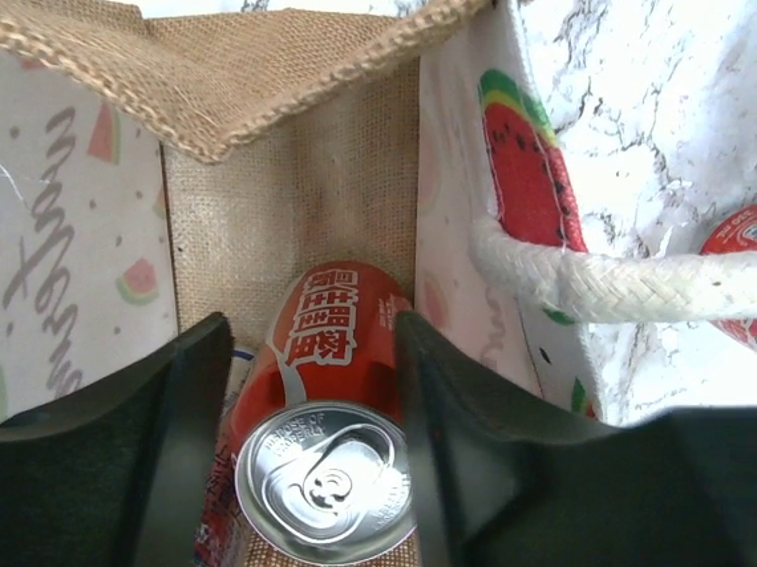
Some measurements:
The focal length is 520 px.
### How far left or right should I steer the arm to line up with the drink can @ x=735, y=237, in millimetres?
Best guess: 172 mm to the right.

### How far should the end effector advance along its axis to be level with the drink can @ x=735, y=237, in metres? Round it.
Something like 0.06 m.

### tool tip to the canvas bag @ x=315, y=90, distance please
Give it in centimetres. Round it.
Something like 8 cm.

